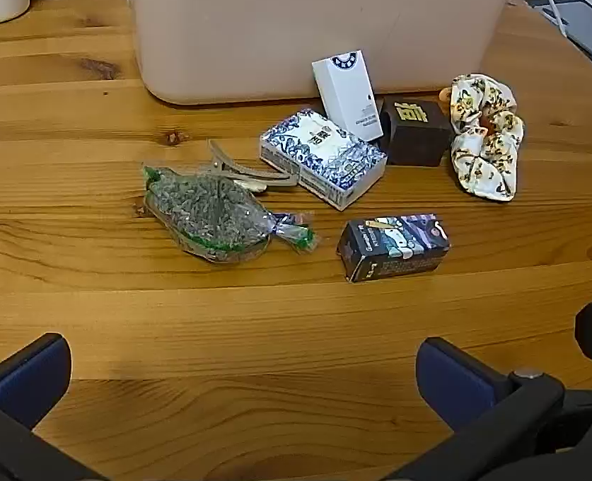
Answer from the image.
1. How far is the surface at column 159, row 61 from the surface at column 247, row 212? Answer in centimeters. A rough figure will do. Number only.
13
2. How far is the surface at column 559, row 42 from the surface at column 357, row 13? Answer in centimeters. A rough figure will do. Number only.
39
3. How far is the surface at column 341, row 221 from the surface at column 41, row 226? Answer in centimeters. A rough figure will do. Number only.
17
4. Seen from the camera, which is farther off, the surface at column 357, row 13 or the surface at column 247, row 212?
surface at column 357, row 13
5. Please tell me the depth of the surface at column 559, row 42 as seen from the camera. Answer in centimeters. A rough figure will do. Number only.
56
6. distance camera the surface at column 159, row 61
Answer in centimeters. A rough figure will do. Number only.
32
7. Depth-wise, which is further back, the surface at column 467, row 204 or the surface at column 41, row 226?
surface at column 467, row 204
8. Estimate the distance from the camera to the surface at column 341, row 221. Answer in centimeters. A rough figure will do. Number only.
30
